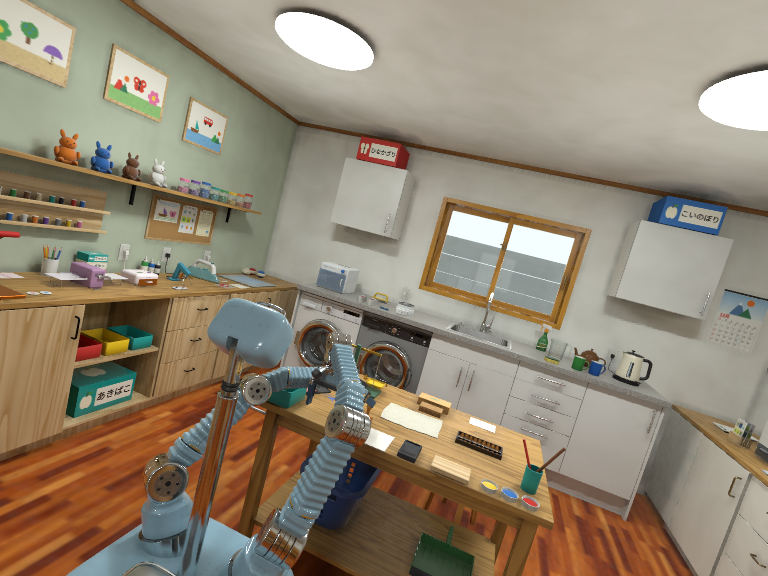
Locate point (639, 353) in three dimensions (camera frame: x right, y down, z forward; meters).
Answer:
(2.081, 0.533, 3.350)

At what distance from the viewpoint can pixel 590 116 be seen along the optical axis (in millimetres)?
2247

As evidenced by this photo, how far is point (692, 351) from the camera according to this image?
3.241m

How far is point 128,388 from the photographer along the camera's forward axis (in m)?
2.549

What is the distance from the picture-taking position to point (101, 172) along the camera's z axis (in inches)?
91.02

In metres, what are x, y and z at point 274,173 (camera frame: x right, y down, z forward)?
(-1.080, -1.129, 4.058)

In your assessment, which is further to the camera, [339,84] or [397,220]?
[397,220]

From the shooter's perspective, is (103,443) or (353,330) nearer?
(103,443)

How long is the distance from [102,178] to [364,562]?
2.532m

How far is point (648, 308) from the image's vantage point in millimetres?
3321

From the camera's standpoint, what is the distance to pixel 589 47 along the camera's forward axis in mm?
1625

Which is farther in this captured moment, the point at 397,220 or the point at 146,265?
the point at 397,220

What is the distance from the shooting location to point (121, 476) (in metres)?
2.044

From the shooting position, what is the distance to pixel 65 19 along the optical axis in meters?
2.075

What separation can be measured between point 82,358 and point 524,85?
2.713m

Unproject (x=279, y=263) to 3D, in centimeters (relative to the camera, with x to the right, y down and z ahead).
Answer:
(-109.4, -25.6, 430.6)

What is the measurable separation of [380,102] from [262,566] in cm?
278.6

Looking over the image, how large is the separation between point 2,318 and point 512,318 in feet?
10.955

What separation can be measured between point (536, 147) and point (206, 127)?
2.454 metres

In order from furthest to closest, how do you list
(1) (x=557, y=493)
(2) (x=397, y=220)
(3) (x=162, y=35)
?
(2) (x=397, y=220), (1) (x=557, y=493), (3) (x=162, y=35)

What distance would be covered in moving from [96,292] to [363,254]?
2293 mm

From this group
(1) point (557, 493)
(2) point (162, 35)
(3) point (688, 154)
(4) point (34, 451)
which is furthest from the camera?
(1) point (557, 493)

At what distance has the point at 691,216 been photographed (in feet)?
9.646
